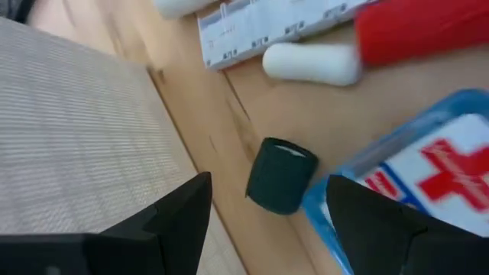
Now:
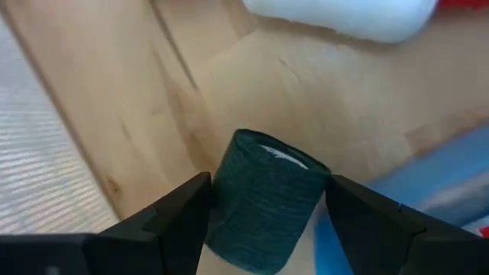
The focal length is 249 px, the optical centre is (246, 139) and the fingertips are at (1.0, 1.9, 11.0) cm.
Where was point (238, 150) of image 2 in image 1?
[264, 149]
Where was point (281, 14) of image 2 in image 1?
[285, 77]
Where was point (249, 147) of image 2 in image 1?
[270, 145]
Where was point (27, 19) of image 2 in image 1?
[167, 90]
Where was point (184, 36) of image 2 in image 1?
[242, 90]
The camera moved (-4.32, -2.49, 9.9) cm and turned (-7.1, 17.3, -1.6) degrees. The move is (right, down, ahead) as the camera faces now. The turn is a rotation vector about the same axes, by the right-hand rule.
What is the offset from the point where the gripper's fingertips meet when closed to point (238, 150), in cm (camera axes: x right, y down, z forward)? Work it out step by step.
Match in image 1: (264, 149)
Lens distortion: small
With the camera's turn undone = (264, 149) rotated by (7.1, -17.3, 1.6) degrees = (188, 117)
Parallax in x = 188 - 238 = -50 px
Pixels from centre = 188 - 246 = -58 px
Depth = (focal length × move right - pixels from centre × move ahead) / parallax = (249 × (-4.32) - (-58) × 9.9) / (-50) = (-1075.68 - (-574.2)) / (-50) = -501.48 / (-50) = 10.0 cm
Right of the camera = (x - centre x) × depth / focal length = (238 - 246) × 10.0 / 249 = -0.3 cm
Down from the camera = (y - centre y) × depth / focal length = (150 - 139) × 10.0 / 249 = 0.4 cm
Offset = (right, down, depth) - fingertips = (-0.3, 0.4, 10.0) - (1.0, 1.9, 11.0) = (-1.3, -1.5, -1.0) cm
Would the fingertips close on that exact spot? maybe
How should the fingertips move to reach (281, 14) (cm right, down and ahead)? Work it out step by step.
Match in image 1: (285, 77)
Lens distortion: small
With the camera's turn undone = (285, 77) rotated by (7.1, -17.3, 1.6) degrees = (211, 43)
Parallax in x = 211 - 281 = -70 px
Pixels from centre = 211 - 246 = -35 px
Depth = (focal length × move right - pixels from centre × move ahead) / parallax = (249 × (-4.32) - (-35) × 9.9) / (-70) = (-1075.68 - (-346.5)) / (-70) = -729.18 / (-70) = 10.4 cm
Right of the camera = (x - centre x) × depth / focal length = (281 - 246) × 10.4 / 249 = 1.5 cm
Down from the camera = (y - centre y) × depth / focal length = (14 - 139) × 10.4 / 249 = -5.2 cm
Offset = (right, down, depth) - fingertips = (1.5, -5.2, 10.4) - (1.0, 1.9, 11.0) = (0.5, -7.1, -0.6) cm
Would the fingertips close on that exact spot? no
